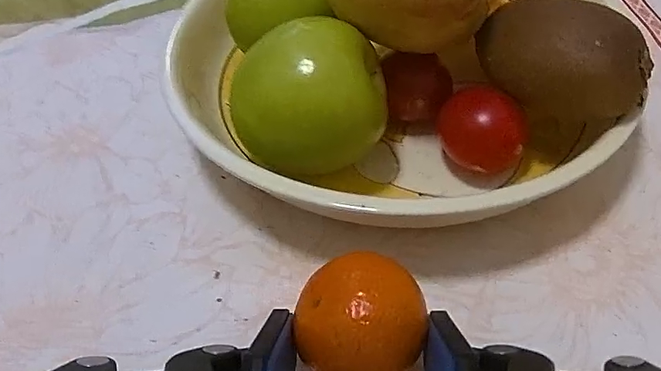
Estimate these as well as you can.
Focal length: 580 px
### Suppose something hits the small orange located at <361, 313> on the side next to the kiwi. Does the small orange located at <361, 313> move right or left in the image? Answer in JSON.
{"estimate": "left"}

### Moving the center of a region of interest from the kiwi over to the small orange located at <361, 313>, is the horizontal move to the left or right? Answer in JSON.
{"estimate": "left"}

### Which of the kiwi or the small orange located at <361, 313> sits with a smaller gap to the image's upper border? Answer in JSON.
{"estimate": "the kiwi"}

